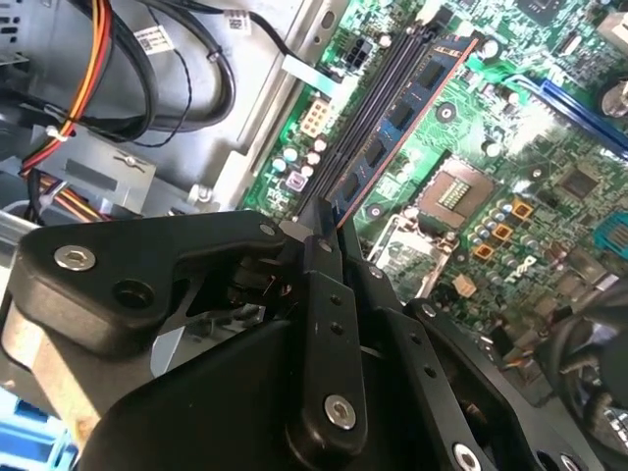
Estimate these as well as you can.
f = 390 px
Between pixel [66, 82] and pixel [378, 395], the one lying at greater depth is pixel [66, 82].
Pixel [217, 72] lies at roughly 23cm from the camera.
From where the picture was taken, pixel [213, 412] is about 6cm away.
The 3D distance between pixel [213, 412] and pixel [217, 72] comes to 22cm.
